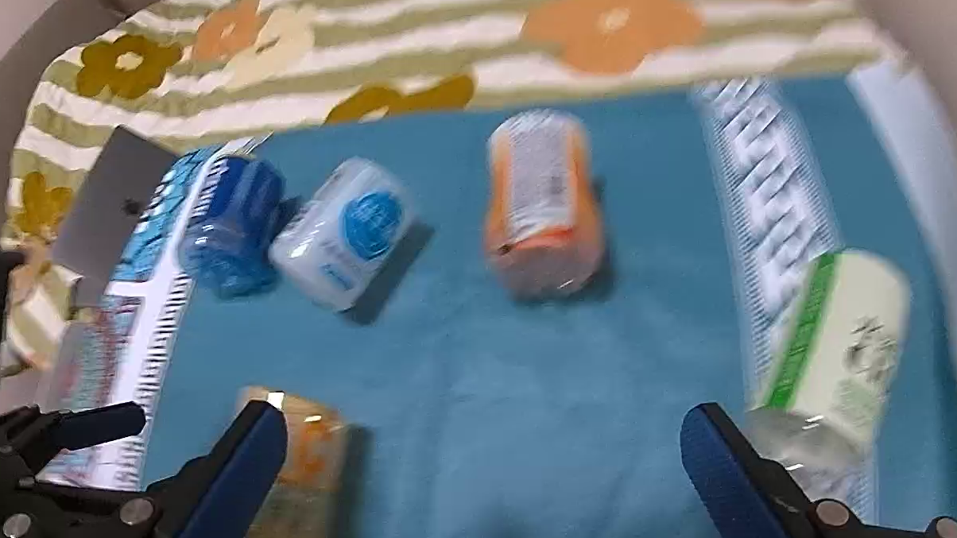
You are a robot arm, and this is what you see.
width (the orange bottle) ... 2 in
the orange bottle real-world length ... 4 in
